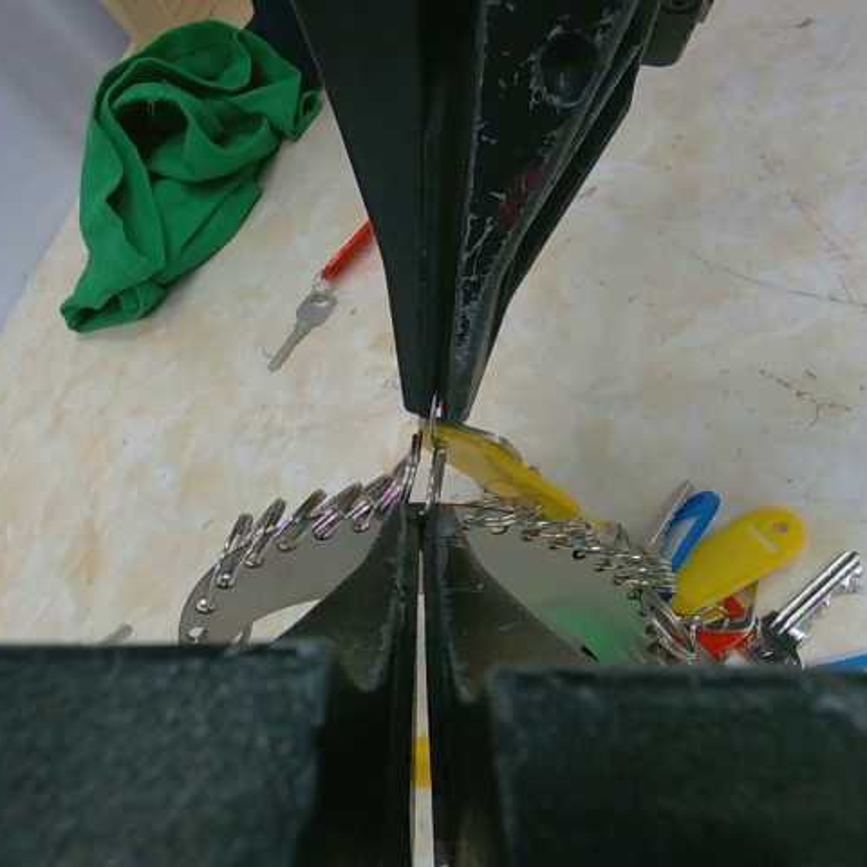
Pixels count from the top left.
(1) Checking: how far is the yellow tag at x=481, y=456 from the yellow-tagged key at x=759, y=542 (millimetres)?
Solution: 109
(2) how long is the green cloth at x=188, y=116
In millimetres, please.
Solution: 238
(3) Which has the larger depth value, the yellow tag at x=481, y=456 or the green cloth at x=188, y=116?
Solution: green cloth
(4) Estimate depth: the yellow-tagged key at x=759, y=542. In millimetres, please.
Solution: 213
